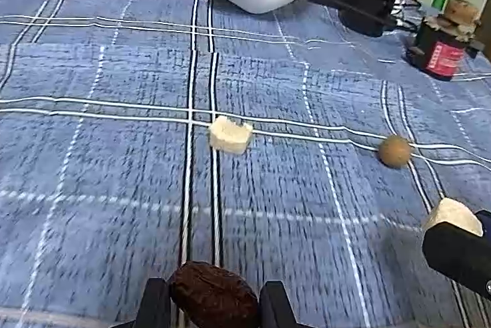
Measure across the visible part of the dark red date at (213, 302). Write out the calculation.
Physical size ≈ 2.0 cm
Endpoints: (196, 326), (236, 273)
Apparent size = sqrt((236 - 196)^2 + (326 - 273)^2) = 66 px
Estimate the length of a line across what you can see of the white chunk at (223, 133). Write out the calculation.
Physical size ≈ 2.6 cm
Endpoints: (208, 128), (250, 142)
Apparent size = sqrt((250 - 208)^2 + (142 - 128)^2) = 44 px
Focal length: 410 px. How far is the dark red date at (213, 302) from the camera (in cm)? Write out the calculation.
Distance from the camera = focal length * physical size / apparent size = 410 * 2.0 / 66 = 12.4 cm
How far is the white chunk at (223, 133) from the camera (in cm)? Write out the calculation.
Distance from the camera = focal length * physical size / apparent size = 410 * 2.6 / 44 = 24.2 cm
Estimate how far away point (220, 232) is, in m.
0.204
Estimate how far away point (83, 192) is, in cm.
21.0
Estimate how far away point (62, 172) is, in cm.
21.6
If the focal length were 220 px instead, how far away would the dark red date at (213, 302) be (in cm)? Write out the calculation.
Distance from the camera = focal length * physical size / apparent size = 220 * 2.0 / 66 = 6.7 cm
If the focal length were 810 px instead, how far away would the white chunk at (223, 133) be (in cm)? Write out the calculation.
Distance from the camera = focal length * physical size / apparent size = 810 * 2.6 / 44 = 47.9 cm
